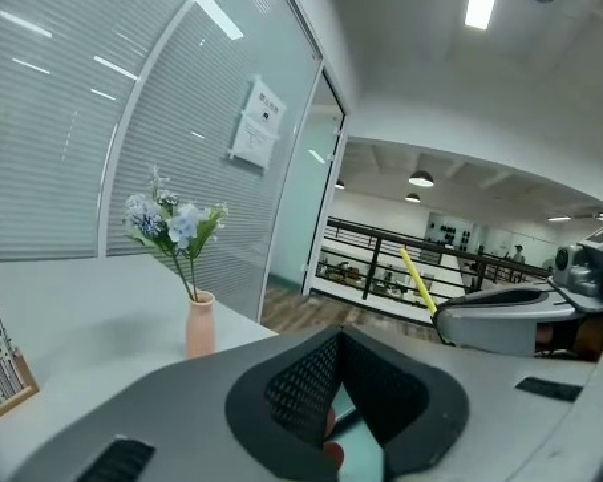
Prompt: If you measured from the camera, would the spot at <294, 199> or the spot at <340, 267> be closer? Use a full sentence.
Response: In this photo, of the spot at <294, 199> and the spot at <340, 267>, the one closer to the camera is the spot at <294, 199>.

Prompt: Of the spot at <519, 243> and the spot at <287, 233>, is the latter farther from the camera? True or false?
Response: false

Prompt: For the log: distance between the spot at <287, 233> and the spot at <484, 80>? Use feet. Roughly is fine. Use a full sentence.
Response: The 3D distance between the spot at <287, 233> and the spot at <484, 80> comes to 11 ft.

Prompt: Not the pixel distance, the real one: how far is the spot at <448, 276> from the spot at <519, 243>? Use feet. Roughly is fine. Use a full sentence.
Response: The actual distance between the spot at <448, 276> and the spot at <519, 243> is close to 8 ft.

